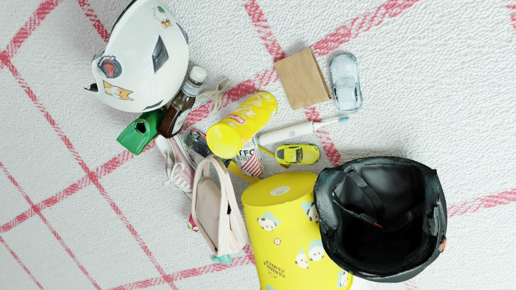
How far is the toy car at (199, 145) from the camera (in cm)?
94.6
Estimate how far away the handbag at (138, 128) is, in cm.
94.3
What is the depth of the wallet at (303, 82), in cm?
77.4
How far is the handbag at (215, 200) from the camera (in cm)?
91.2
